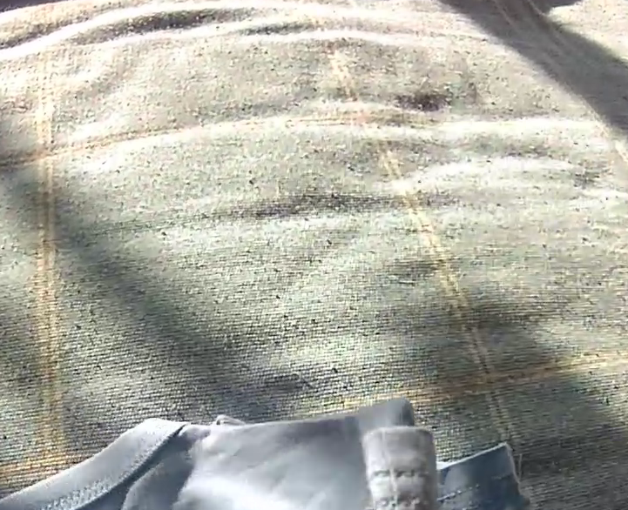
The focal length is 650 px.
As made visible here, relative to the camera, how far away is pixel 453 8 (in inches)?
16.77

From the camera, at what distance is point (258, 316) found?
23.8 centimetres

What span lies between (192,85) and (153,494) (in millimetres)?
209

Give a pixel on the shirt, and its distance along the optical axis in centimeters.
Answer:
(241, 501), 18.7 centimeters

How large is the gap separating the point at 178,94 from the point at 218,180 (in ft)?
0.219

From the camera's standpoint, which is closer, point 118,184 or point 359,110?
point 118,184

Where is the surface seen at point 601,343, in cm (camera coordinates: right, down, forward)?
(12.3, 3.5, 25.9)

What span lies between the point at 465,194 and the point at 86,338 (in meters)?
0.180

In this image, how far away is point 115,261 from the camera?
248 millimetres

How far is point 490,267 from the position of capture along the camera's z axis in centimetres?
27.2

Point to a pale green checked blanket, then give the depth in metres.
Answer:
[328,179], 0.290 metres

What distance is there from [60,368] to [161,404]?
4.1 cm

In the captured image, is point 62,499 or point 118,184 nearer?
point 62,499

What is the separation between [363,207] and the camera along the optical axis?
0.284 m

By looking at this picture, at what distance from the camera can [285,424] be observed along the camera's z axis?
208 millimetres

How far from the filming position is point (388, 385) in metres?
0.227

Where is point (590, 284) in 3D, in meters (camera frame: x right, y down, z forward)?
(0.126, 0.011, 0.280)

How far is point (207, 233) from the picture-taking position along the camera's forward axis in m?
0.261
